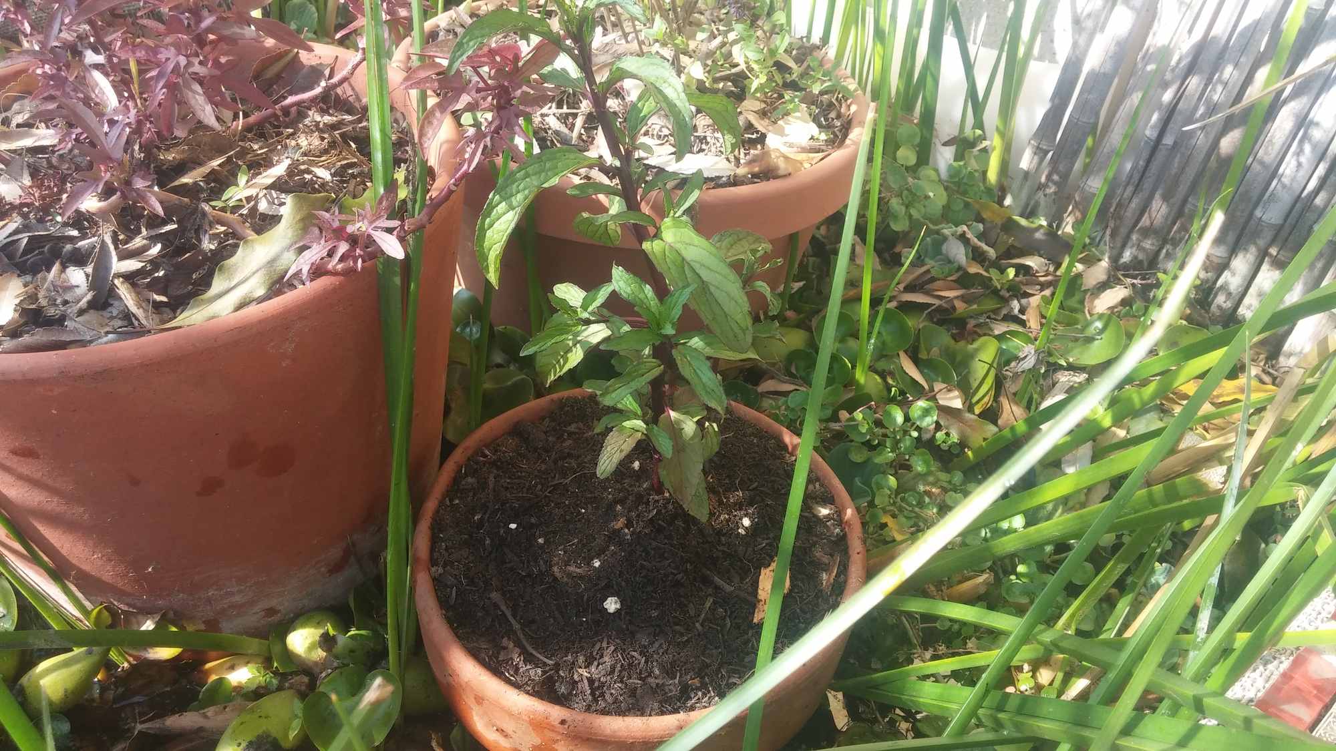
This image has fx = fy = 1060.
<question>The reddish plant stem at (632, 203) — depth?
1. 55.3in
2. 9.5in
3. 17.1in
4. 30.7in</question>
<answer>3.</answer>
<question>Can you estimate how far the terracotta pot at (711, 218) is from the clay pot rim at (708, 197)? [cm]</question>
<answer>1.4cm</answer>
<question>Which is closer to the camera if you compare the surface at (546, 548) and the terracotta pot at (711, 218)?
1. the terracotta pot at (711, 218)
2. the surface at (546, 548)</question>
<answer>2.</answer>
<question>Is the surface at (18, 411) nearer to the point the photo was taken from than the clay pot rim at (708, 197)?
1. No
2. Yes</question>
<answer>2.</answer>
